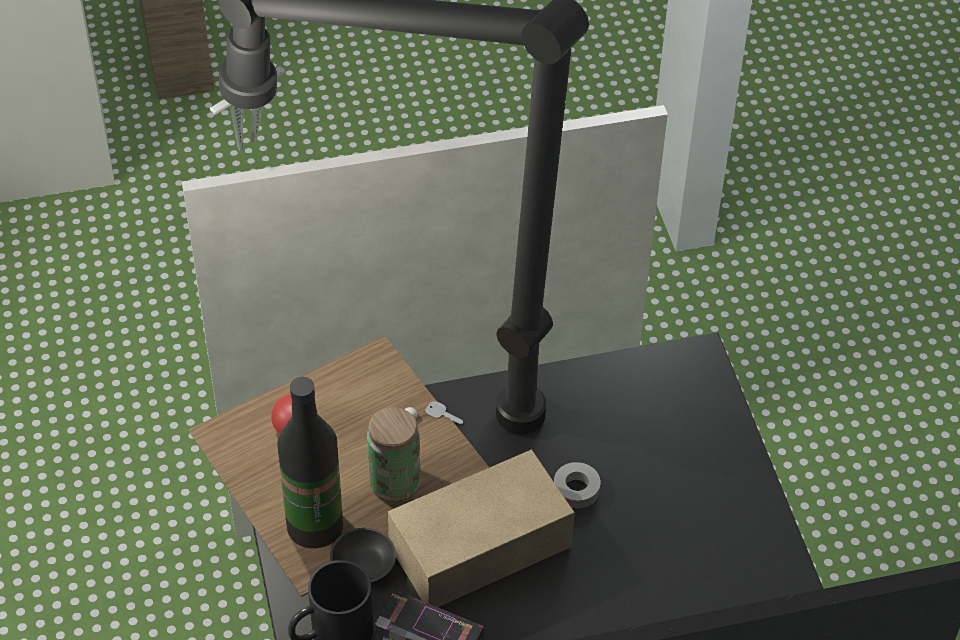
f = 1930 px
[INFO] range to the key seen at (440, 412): 2.71m
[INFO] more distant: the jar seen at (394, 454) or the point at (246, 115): The point at (246, 115)
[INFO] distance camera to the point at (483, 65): 4.32m
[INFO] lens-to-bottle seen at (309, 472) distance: 2.43m
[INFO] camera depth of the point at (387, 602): 2.44m
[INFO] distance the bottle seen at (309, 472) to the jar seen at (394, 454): 0.14m
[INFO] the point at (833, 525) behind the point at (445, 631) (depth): 1.12m
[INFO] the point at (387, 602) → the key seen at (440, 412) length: 0.36m
